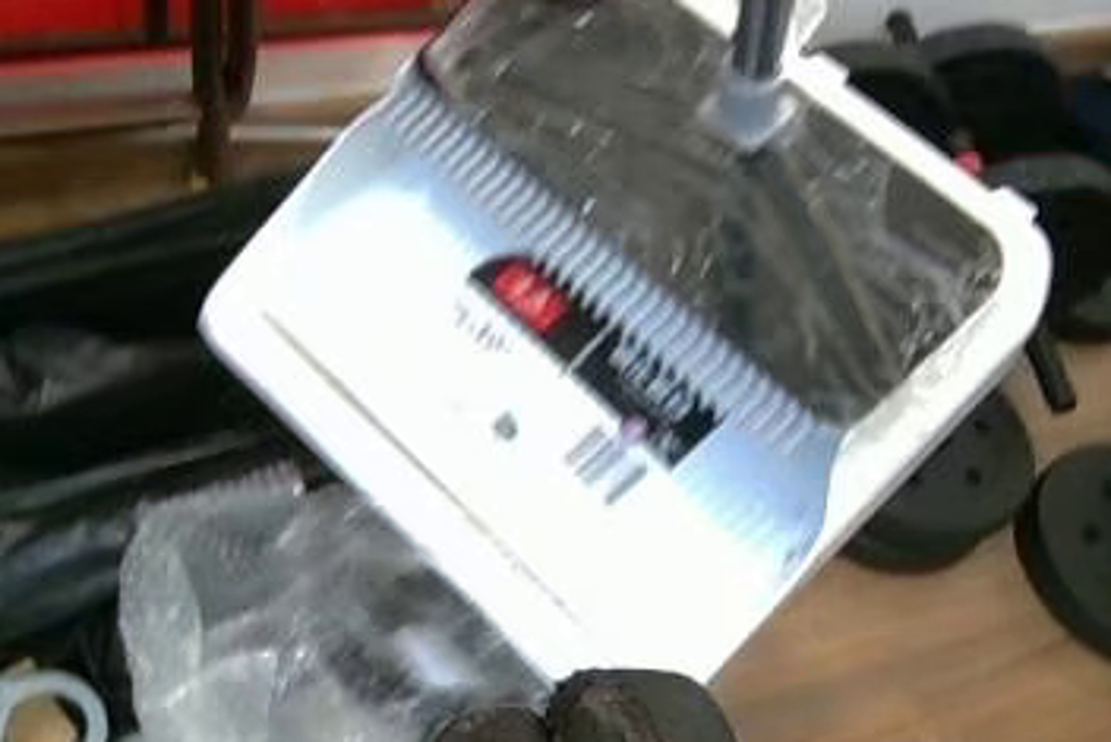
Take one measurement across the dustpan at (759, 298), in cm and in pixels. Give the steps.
Real size ≈ 25.6 cm
Endpoints: (467, 6), (920, 459)
Apparent size = √((920 - 467)² + (459 - 6)²) = 641 px
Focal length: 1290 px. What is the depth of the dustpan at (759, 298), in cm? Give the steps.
Distance = focal length × real size / apparent size = 1290 × 25.6 / 641 = 51.5 cm
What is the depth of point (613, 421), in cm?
49.8
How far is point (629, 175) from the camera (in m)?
0.49
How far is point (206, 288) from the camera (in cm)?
67.8
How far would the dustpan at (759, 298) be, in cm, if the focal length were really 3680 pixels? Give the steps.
Distance = focal length × real size / apparent size = 3680 × 25.6 / 641 = 147.0 cm
